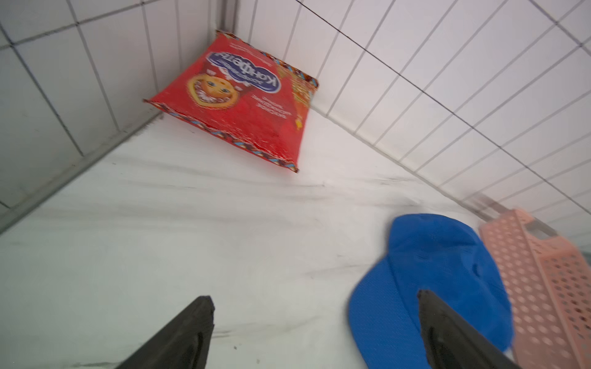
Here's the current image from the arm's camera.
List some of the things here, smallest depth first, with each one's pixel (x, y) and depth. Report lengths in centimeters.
blue cloth: [443, 255]; 27.9 cm
red candy bag: [239, 93]; 31.6 cm

